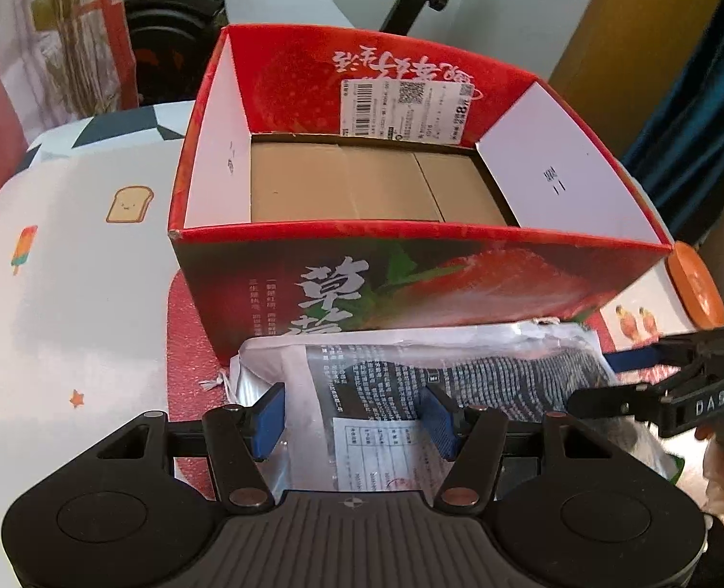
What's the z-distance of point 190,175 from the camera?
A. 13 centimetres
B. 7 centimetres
A
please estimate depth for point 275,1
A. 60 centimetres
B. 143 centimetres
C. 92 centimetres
A
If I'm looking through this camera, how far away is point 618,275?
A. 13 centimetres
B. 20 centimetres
B
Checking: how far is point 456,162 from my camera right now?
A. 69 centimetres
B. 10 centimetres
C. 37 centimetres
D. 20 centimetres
C
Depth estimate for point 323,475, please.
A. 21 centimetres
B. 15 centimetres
B
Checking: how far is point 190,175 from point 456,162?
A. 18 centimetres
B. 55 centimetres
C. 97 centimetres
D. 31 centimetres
D
